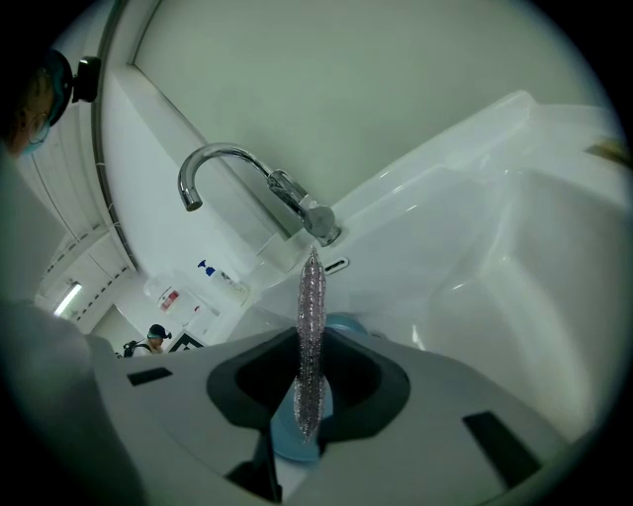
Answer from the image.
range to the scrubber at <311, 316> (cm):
10.1
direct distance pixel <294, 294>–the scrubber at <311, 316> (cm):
21.8
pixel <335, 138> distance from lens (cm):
32.8
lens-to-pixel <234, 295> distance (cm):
45.2
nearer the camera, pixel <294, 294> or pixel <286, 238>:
pixel <294, 294>
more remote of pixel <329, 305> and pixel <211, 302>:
pixel <211, 302>
